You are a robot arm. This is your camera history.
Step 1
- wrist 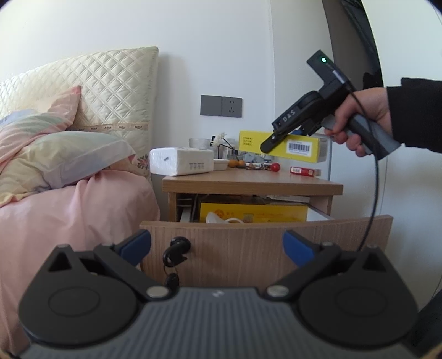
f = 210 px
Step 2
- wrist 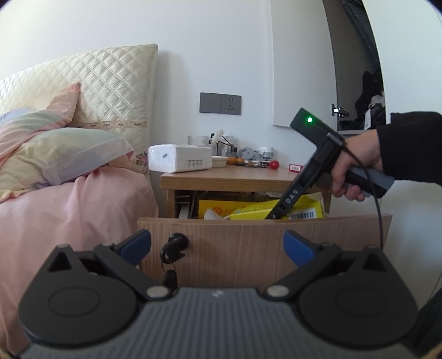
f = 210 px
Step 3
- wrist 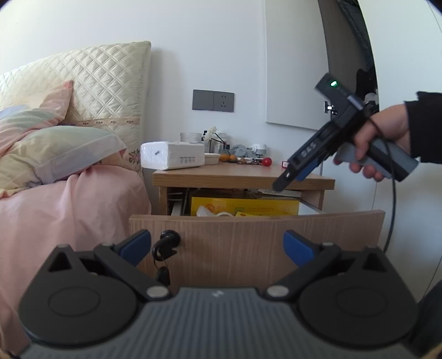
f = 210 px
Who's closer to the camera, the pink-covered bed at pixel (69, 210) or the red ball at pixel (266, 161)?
the pink-covered bed
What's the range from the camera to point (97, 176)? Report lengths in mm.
388 millimeters
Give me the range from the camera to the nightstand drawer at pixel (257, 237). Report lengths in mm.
235 millimeters
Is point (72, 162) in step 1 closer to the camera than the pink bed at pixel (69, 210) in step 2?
no
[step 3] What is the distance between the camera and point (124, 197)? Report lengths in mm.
426 millimeters
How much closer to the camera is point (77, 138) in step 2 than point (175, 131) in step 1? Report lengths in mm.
435 millimeters
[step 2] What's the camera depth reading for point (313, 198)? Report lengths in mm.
287 millimeters
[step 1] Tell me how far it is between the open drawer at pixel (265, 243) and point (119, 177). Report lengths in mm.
405 millimeters
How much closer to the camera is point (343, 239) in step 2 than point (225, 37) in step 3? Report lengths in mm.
493 millimeters
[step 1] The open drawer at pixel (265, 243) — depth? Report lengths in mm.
233 millimeters
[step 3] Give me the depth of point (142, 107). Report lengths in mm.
659 millimeters
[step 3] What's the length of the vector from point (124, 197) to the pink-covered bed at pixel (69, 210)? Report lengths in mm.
207 millimeters
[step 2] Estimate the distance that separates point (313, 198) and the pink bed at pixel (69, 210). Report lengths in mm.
353 millimeters
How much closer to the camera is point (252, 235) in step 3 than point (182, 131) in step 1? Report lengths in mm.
561 millimeters
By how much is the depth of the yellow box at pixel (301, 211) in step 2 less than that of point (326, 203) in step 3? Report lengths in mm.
600 millimeters
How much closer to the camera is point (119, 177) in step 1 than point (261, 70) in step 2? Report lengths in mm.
313 millimeters
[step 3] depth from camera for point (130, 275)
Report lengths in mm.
62 millimeters
